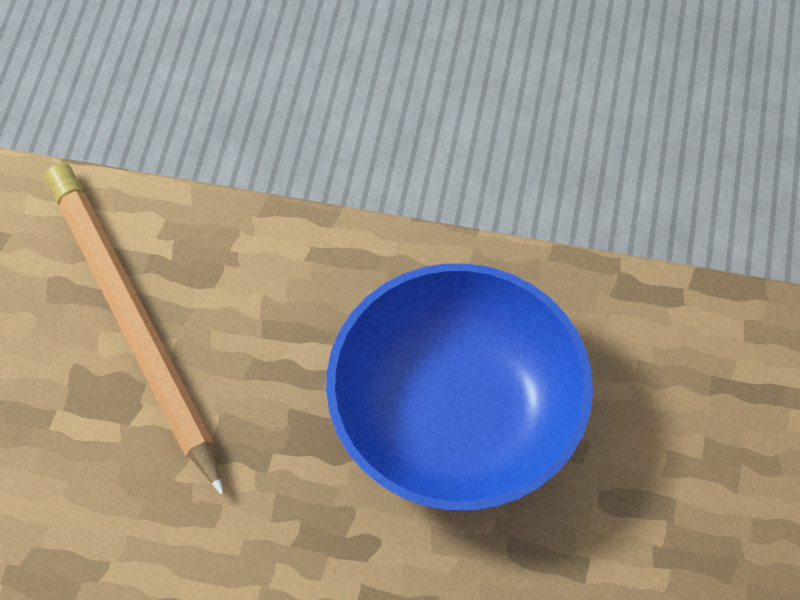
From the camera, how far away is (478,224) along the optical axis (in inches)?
61.40

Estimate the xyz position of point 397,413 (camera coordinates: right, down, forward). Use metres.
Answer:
(-0.001, 0.040, 0.483)

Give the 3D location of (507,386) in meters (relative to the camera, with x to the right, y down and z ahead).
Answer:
(0.038, 0.030, 0.487)

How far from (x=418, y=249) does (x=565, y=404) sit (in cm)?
8.6

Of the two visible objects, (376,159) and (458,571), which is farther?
(376,159)

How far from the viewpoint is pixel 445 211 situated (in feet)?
5.141

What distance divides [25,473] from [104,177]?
12.0 centimetres

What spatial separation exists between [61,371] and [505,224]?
1.097 meters

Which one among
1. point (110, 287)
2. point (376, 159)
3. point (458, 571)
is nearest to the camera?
point (458, 571)

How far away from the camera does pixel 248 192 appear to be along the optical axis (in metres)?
0.526

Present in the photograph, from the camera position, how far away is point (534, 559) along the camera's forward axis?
1.523 feet

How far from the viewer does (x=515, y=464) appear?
0.471 metres

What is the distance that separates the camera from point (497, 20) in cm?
168.2

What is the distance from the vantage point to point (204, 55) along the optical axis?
166.2 cm

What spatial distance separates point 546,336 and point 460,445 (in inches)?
1.90

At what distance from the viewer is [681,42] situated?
1.667 meters

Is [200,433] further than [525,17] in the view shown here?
No
